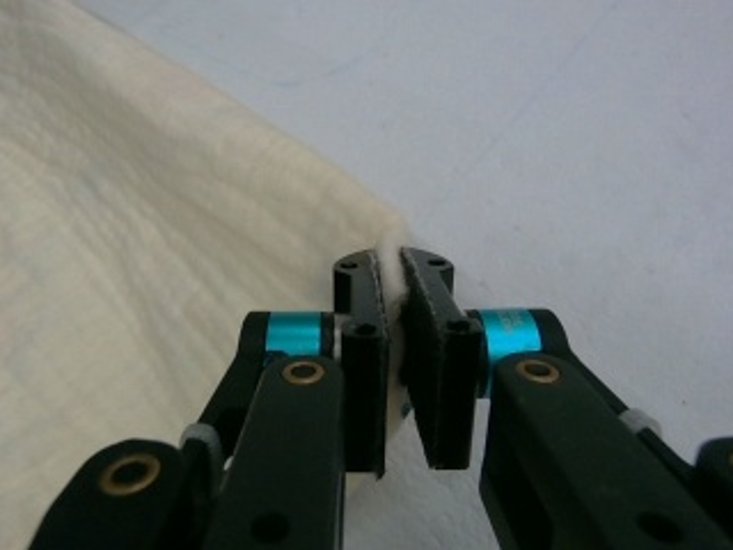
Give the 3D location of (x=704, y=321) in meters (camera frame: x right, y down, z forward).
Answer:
(0.083, 0.012, 0.128)

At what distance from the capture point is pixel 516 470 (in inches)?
2.66

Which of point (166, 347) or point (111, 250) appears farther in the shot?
point (111, 250)

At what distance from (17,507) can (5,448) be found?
23 mm

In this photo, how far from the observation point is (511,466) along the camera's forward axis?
0.226 ft

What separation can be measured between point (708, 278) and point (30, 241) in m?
0.23

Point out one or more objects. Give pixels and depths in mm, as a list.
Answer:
- cloth (113, 230): 186 mm

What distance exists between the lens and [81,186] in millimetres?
202

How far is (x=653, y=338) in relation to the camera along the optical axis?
12.8 cm

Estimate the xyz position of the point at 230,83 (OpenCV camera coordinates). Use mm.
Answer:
(-59, -83, 213)

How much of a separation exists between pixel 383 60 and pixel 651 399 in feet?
0.50

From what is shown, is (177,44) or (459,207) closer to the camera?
(459,207)

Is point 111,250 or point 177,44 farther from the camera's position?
point 177,44

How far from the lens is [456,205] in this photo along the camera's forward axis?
0.16 metres

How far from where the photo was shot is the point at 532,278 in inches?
5.60

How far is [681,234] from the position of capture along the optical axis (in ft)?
0.46

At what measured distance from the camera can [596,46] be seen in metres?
0.18

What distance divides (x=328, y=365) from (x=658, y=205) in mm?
121
